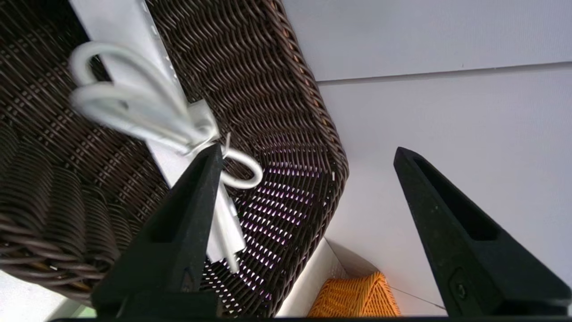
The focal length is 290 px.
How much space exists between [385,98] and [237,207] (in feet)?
0.586

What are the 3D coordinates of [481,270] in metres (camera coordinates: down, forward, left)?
(0.026, 0.069, -0.048)

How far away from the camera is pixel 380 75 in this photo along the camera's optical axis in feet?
0.674

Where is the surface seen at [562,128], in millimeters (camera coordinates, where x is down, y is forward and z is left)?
(-21, 171, -167)

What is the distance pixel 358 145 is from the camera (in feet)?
0.896

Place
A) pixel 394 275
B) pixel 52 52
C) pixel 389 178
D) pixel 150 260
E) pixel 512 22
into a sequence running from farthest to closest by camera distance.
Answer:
1. pixel 394 275
2. pixel 389 178
3. pixel 52 52
4. pixel 512 22
5. pixel 150 260

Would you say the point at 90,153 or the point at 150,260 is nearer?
the point at 150,260

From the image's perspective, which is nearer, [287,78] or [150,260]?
[150,260]

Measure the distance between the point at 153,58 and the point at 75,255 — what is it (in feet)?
0.392

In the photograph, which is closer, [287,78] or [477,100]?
[477,100]

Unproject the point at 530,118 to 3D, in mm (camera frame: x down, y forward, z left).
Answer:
(-28, 176, -152)

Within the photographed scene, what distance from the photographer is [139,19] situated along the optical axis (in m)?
0.171

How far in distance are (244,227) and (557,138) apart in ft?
0.819

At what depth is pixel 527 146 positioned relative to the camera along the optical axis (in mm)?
191

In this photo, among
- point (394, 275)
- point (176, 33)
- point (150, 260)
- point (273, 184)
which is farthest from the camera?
point (394, 275)

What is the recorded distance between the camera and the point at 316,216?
0.899 ft

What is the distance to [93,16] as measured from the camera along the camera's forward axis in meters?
0.155

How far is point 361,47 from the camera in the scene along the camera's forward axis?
7.72 inches

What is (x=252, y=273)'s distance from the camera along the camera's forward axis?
25.4 centimetres

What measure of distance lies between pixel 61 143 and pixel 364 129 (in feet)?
0.751

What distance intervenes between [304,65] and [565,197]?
0.699 feet

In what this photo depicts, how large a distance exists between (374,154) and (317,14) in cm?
13.7

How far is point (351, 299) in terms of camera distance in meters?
0.426
